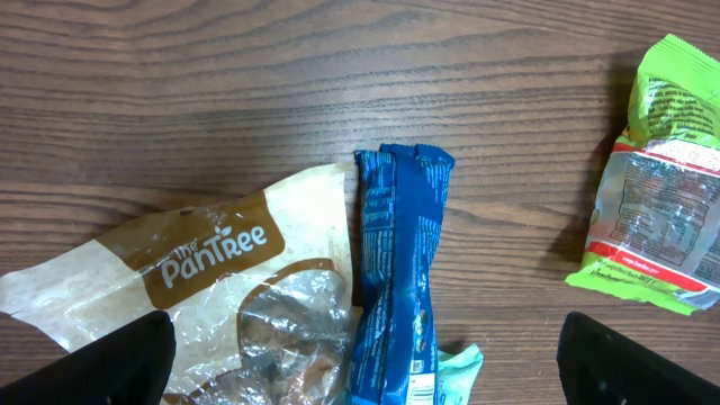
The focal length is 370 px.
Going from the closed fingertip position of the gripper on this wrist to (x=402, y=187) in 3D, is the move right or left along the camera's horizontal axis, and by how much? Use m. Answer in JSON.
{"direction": "right", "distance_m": 0.023}

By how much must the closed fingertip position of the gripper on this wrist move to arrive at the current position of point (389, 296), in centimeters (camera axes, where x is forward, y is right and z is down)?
(9.6, 1.6, 1.5)

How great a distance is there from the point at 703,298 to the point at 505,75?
0.195 meters

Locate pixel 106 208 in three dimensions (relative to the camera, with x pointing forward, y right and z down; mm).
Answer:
(208, -147, 3)

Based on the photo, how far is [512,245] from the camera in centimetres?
25.6

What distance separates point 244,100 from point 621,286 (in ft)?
0.899

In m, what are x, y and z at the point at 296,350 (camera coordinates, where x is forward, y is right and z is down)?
(0.206, -0.037, 0.083)

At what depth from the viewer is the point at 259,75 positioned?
0.715ft

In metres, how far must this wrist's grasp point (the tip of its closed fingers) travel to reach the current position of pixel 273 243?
0.107

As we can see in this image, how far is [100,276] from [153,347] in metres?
0.098

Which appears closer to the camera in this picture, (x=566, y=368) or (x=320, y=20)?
(x=566, y=368)

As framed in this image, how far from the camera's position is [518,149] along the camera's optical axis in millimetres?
251

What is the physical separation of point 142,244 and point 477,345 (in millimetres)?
206

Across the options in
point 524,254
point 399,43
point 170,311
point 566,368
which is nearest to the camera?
point 566,368

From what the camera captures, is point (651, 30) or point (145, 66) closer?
point (145, 66)

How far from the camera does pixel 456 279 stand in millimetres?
250

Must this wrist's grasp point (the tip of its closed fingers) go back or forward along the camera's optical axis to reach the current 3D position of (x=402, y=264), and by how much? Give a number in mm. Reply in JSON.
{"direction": "forward", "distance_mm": 98}

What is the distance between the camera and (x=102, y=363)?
7.1 cm

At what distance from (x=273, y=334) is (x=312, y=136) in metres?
0.117

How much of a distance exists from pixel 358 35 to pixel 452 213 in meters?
0.129

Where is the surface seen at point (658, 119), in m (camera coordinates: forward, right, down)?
(0.235, 0.193, -0.055)

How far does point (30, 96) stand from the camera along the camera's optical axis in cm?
19.7

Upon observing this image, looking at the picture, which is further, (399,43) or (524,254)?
(524,254)

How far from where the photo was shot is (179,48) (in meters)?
0.209

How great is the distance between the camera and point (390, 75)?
0.232m

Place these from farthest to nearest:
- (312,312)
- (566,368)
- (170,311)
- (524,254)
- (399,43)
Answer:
(524,254) > (399,43) > (312,312) > (170,311) > (566,368)

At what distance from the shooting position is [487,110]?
0.245 meters
